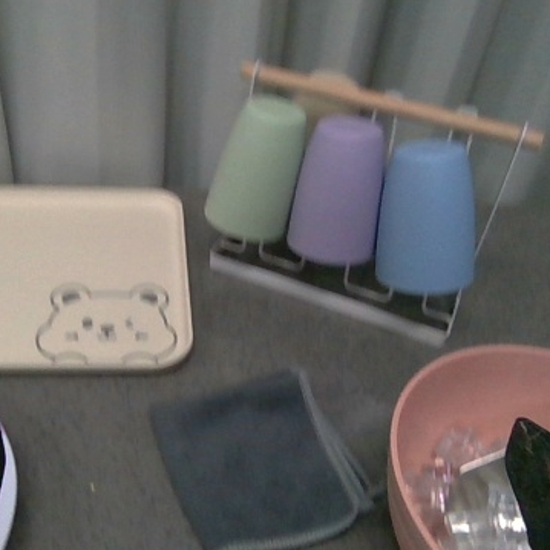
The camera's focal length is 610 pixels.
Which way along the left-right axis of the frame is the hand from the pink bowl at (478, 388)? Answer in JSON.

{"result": "left"}

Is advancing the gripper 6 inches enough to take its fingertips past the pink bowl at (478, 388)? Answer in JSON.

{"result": false}

